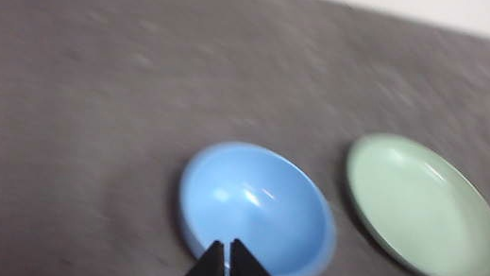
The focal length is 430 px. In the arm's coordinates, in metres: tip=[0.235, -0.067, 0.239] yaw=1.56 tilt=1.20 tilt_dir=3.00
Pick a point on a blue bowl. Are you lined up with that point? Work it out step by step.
Blue bowl: pixel (243, 192)
Going straight down, the gripper lands: below the image
Error right in the image ≈ 0.078 m
Error up in the image ≈ 0.203 m
Image right, in the arm's axes = (cos(yaw), sin(yaw)) = (cos(1.56), sin(1.56)) = (0.011, 1.000)
Image up, in the arm's axes = (-sin(yaw), cos(yaw)) = (-1.000, 0.011)
Move = error right · image right + error up · image up = 0.078 · (0.011, 1.000) + 0.203 · (-1.000, 0.011) = (-0.202, 0.080) m
New position = tip + move = (0.235, -0.067) + (-0.202, 0.080) = (0.033, 0.013) m
Distance to move = √((-0.202)² + 0.080²) = 0.217 m
Lined up (within 0.02 m)? 0.217 ≥ 0.02, so no
